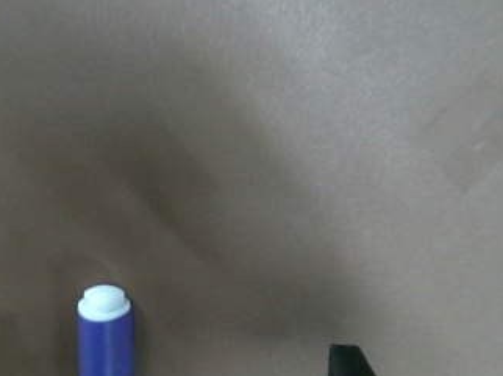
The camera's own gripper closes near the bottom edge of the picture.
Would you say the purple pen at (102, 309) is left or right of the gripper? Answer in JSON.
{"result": "left"}
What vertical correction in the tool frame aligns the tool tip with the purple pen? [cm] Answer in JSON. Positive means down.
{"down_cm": -1.0}
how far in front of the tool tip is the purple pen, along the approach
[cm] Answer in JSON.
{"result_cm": 1.0}
